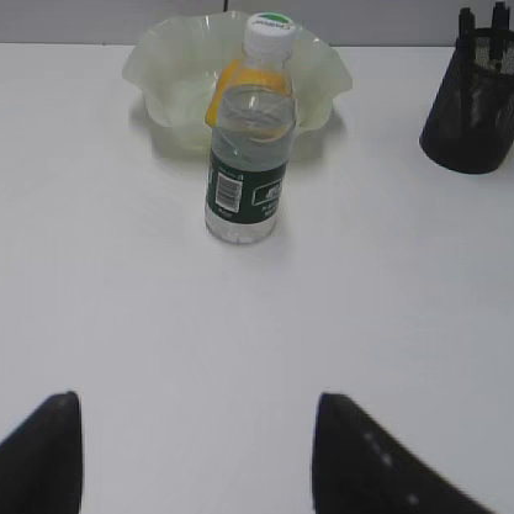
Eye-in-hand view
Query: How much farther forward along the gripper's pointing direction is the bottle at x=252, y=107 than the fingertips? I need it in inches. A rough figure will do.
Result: Around 13 inches to go.
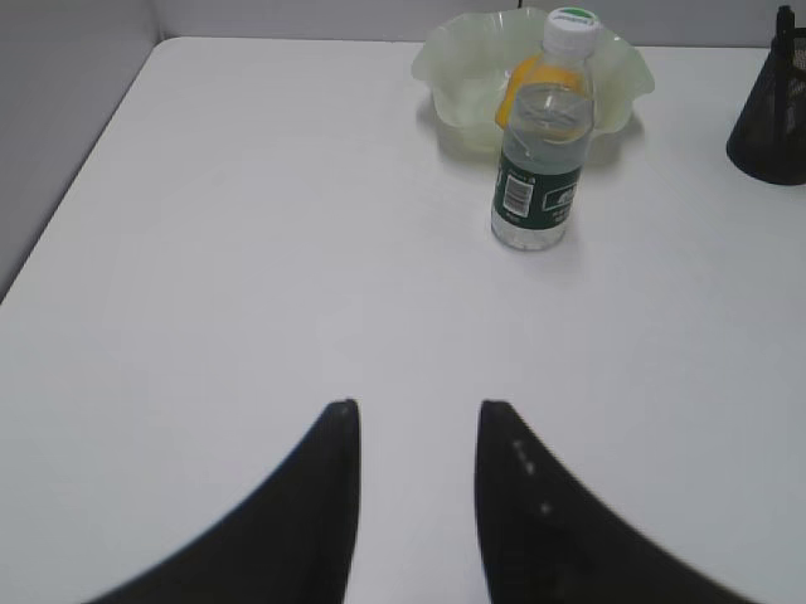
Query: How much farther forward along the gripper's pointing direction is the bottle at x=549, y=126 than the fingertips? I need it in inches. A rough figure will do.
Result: Around 12 inches to go.
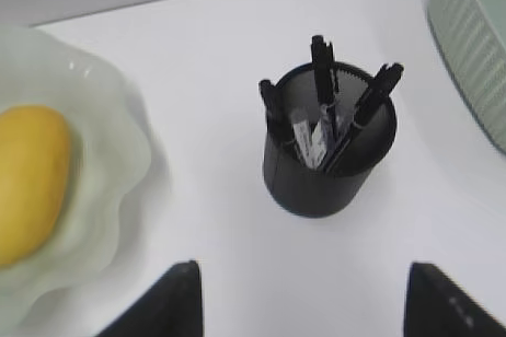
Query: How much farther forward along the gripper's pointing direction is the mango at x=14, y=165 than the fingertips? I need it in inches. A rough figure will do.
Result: Around 9 inches to go.
